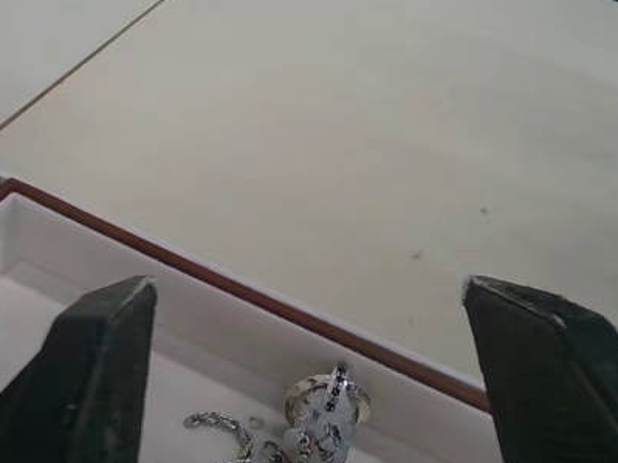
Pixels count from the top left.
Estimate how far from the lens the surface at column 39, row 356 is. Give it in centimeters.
Its depth is about 6.7 cm.

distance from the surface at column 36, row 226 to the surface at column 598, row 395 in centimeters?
Estimated: 12.9 cm.

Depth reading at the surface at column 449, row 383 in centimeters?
I'd estimate 13.9 cm.

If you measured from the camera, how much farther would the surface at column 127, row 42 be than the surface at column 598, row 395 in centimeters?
Looks like 25.0 cm.

